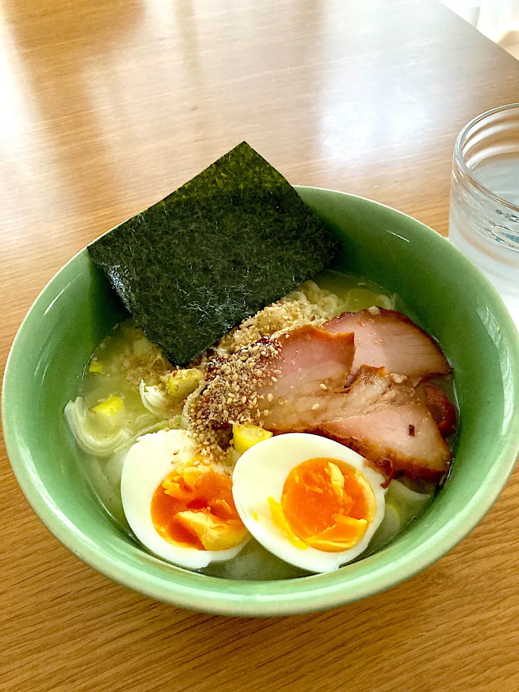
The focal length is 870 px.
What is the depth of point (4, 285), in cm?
38.9
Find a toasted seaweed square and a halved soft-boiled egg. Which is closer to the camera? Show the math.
Toasted seaweed square: at (213, 254), depth ≈ 36.3 cm
Halved soft-boiled egg: at (308, 499), depth ≈ 29.6 cm
Compare the depths: 29.6 < 36.3
Closer to the camera: halved soft-boiled egg
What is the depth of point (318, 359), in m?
0.33
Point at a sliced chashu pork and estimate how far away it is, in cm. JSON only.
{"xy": [353, 409], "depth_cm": 32.0}
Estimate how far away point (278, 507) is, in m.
0.29
